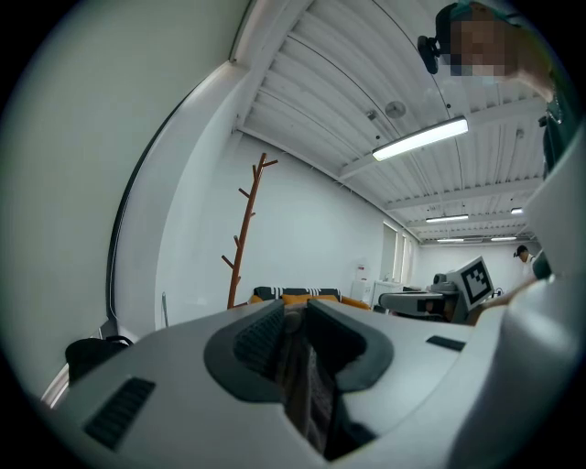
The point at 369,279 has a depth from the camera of 2.45 metres.
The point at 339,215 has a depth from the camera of 2.40 metres.
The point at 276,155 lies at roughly 1.84 metres from the camera.
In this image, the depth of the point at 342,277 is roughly 2.42 metres.
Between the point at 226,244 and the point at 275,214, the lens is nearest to the point at 226,244.
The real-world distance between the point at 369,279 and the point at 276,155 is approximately 2.75 metres.
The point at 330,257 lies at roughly 2.26 metres from the camera.
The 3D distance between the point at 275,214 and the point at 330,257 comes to 1.17 metres.
